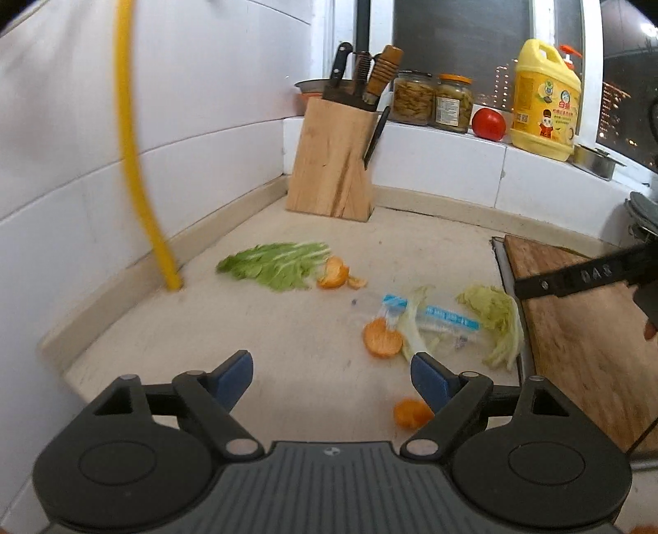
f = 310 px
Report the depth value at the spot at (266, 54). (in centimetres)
That's 43.7 cm.

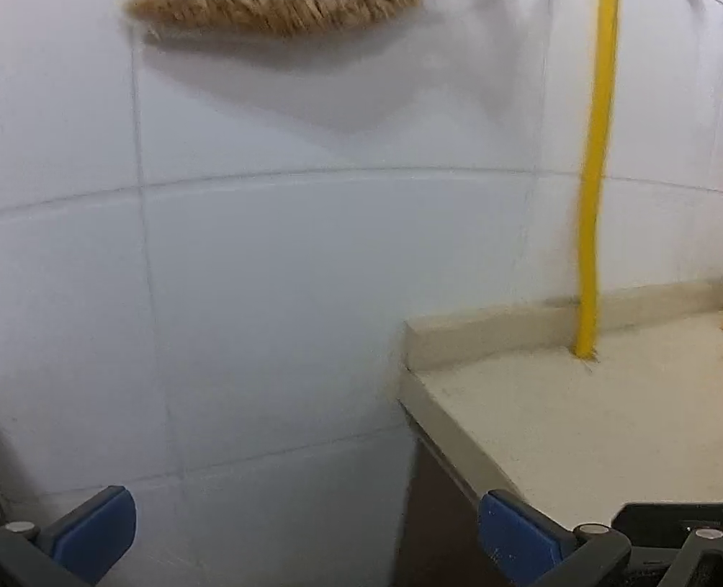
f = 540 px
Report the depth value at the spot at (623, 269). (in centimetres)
That's 60.3 cm.

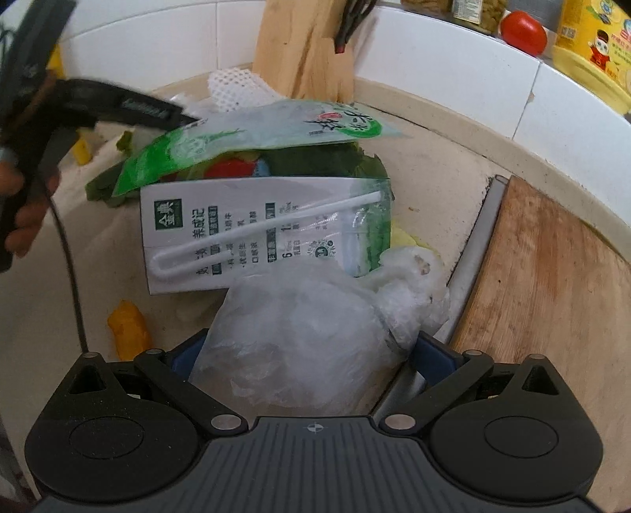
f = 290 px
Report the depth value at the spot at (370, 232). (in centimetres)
That's 13.5 cm.

